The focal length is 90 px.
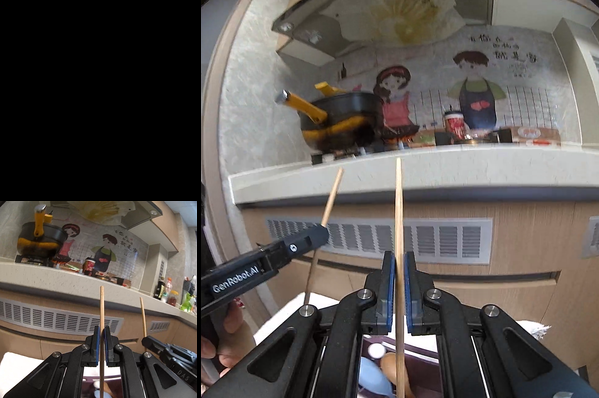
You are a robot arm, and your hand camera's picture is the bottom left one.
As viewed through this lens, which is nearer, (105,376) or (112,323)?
(105,376)

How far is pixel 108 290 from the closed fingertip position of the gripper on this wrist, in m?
0.147

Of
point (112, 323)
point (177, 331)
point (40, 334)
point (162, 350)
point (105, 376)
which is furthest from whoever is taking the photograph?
point (177, 331)

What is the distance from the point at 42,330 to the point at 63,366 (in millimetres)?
240

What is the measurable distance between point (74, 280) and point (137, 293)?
20.4cm

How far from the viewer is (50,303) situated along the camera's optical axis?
236 mm

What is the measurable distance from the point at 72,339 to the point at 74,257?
681 millimetres

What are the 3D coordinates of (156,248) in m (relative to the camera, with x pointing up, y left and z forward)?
(0.612, -0.678, 0.822)

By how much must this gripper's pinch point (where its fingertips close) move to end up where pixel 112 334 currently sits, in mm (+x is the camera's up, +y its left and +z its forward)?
(-92, -50, 210)

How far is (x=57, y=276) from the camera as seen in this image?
0.204 metres

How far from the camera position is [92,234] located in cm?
72.0

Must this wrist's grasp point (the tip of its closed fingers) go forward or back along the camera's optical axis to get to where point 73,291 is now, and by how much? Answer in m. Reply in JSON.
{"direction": "forward", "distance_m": 0.099}

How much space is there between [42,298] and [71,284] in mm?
95

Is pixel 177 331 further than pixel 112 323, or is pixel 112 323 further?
pixel 177 331

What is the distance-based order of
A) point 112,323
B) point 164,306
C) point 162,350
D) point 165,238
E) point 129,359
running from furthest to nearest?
point 165,238, point 164,306, point 112,323, point 162,350, point 129,359

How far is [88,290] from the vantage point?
239mm

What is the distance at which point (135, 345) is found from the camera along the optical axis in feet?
1.371

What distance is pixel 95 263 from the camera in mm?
807

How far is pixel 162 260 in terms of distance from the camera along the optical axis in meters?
0.833

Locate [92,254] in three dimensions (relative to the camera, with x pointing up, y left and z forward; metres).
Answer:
(0.405, 0.052, 0.777)

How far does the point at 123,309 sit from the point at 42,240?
0.457 meters

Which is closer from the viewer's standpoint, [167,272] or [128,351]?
[128,351]

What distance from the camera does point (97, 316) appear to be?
29.7cm

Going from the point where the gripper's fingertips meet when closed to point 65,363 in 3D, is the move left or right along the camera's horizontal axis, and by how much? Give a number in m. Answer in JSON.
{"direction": "left", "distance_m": 0.031}

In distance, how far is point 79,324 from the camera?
28.2 cm

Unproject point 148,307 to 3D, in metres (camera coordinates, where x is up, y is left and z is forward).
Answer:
(-0.031, -0.201, 0.337)

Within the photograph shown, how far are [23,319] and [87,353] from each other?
0.860 feet
